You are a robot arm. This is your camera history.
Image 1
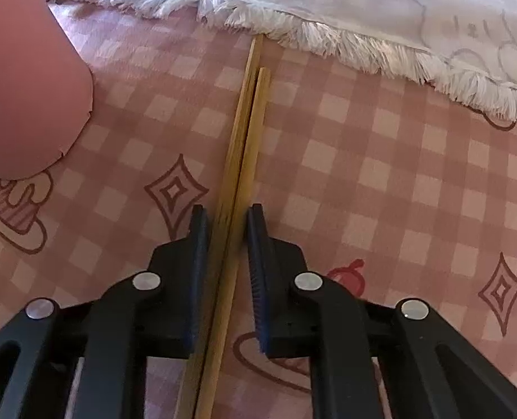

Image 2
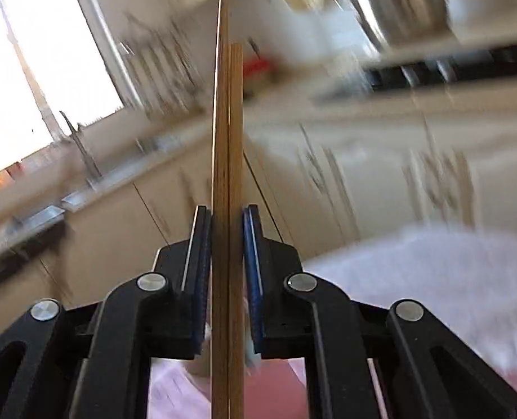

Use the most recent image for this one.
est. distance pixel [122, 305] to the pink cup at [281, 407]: 26.1 centimeters.
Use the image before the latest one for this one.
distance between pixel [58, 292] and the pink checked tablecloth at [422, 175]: 15.7 centimeters.
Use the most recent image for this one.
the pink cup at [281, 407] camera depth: 27.5 centimeters.
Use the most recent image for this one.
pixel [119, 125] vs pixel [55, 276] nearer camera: Pixel [55, 276].
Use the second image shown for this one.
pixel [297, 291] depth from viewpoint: 8.4 centimeters.
